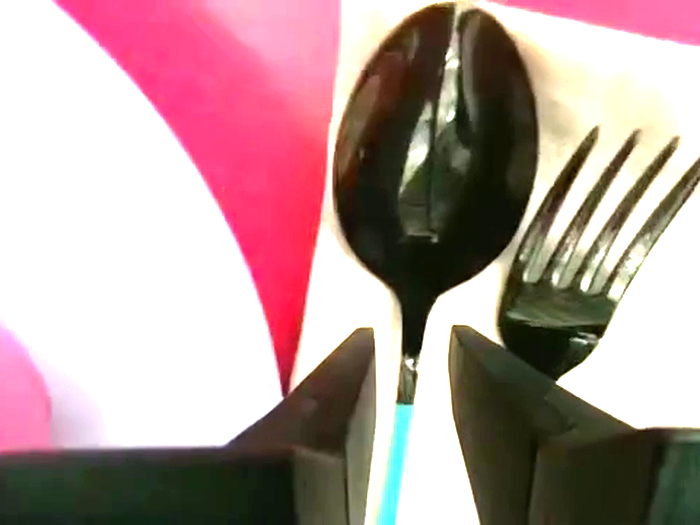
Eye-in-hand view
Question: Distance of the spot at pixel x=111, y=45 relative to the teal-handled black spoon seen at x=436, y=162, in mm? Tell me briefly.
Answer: 92 mm

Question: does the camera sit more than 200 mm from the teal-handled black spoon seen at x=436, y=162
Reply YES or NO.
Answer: NO

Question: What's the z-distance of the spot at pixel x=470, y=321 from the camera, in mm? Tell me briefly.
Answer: 121 mm from the camera.

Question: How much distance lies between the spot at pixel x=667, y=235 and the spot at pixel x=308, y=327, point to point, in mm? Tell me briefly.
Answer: I'd say 91 mm.

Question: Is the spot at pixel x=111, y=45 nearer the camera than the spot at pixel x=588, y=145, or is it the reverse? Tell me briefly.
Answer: The spot at pixel x=588, y=145 is in front.

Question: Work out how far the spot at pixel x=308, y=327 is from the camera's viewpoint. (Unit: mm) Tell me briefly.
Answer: I'd estimate 128 mm.

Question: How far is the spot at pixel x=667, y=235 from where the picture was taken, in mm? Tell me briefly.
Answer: It's 107 mm away.

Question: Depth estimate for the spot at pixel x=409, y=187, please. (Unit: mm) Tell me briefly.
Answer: Close to 105 mm.

